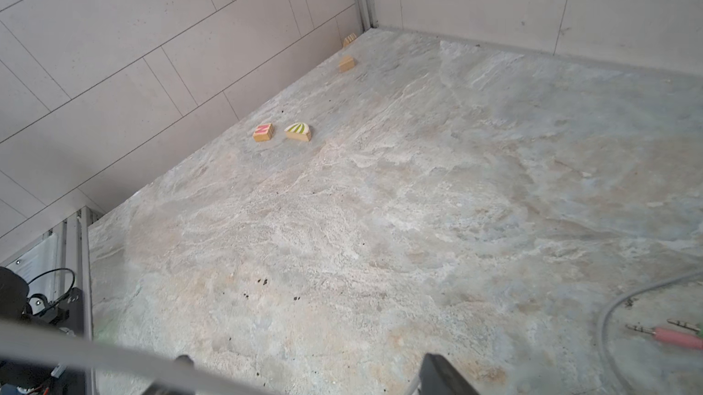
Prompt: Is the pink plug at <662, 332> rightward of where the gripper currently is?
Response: Yes

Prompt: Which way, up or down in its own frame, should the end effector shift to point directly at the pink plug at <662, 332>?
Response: Down

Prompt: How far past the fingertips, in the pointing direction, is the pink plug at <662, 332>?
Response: About 0.09 m

